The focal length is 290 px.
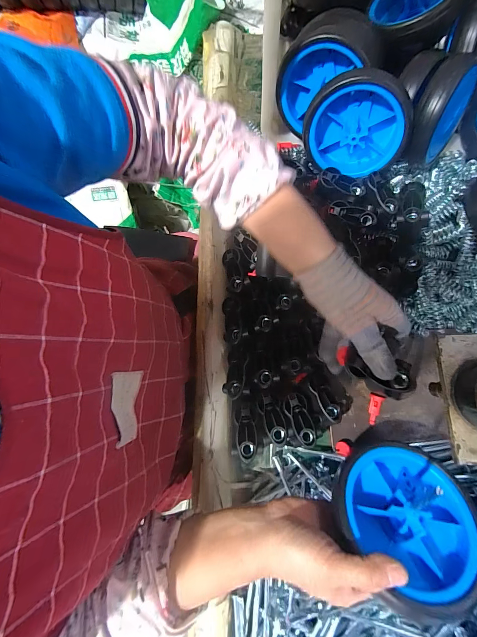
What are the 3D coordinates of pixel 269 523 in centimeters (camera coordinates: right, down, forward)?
(3.1, 18.7, 29.6)

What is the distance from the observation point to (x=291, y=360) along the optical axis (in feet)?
1.216

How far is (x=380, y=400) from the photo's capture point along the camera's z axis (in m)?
0.385

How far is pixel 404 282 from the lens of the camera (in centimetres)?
35.4

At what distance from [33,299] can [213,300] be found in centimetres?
22.8

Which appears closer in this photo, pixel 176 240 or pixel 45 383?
pixel 45 383

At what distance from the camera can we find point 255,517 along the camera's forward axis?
0.997 ft

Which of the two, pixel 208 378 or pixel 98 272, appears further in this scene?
pixel 208 378

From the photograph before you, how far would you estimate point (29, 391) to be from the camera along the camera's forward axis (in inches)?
7.80

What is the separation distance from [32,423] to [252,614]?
1.147ft

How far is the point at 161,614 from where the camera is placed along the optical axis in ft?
0.952

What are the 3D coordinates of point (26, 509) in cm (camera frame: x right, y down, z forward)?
(-12.5, 11.1, 20.1)

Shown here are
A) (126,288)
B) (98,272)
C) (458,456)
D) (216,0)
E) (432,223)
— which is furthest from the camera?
(216,0)

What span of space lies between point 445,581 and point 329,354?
0.208 meters

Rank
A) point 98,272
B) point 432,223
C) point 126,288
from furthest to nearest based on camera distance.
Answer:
1. point 432,223
2. point 126,288
3. point 98,272

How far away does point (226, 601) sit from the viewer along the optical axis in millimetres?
369

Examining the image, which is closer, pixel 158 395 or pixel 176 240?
pixel 158 395

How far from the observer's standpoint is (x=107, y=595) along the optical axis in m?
0.305

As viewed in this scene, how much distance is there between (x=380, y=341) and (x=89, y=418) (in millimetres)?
251

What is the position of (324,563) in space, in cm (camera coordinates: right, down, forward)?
(7.3, 19.8, 26.2)

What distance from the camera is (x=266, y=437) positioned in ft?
1.178

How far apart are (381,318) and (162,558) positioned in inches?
11.87

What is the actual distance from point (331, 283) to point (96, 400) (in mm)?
221
